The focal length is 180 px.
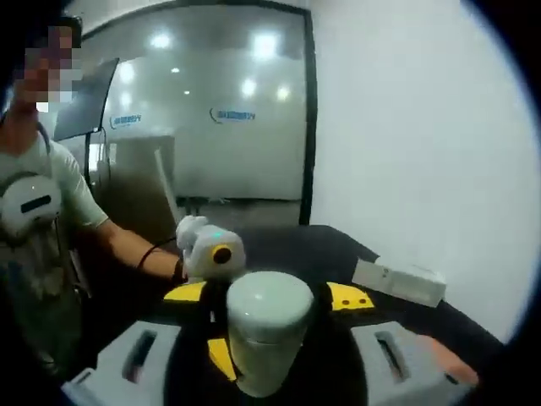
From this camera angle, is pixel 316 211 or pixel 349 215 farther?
pixel 316 211

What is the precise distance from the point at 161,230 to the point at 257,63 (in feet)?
3.667

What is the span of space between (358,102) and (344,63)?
248 mm

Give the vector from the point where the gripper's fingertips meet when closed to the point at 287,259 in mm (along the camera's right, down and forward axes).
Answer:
(41, 104, 354)

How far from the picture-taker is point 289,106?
2.933 feet

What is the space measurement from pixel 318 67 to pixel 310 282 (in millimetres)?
1094

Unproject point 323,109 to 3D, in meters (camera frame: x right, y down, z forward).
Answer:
(0.290, -0.495, 0.830)

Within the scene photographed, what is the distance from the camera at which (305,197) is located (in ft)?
3.336

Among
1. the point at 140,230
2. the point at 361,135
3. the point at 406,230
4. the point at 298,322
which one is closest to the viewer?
the point at 298,322

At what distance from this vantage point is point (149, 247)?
299 mm

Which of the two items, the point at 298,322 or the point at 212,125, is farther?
the point at 212,125

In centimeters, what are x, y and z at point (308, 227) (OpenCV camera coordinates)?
(17.3, 10.9, 77.2)

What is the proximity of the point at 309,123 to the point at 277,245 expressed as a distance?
72.1 cm

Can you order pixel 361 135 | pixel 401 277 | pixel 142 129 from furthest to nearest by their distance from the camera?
1. pixel 142 129
2. pixel 361 135
3. pixel 401 277

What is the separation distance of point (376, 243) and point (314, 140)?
2.118 feet

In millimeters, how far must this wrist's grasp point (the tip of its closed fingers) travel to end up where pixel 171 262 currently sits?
248

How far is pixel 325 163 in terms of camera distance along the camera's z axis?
0.853 meters

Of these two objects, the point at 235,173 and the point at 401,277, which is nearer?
the point at 401,277

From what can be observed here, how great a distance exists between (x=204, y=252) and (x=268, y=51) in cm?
113.9

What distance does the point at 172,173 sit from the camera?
85.1 cm

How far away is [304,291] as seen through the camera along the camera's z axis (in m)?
0.096

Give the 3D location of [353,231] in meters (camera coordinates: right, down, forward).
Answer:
(0.334, 0.114, 0.642)

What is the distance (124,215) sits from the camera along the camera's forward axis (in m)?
0.824

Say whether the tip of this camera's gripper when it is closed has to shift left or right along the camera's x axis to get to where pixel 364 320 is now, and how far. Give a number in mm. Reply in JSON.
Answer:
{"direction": "right", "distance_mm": 32}

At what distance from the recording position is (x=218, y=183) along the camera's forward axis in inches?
36.08

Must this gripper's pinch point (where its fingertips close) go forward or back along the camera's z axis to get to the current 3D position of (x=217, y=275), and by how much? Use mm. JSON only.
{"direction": "forward", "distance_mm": 60}

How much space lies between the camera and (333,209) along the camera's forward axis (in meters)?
0.790
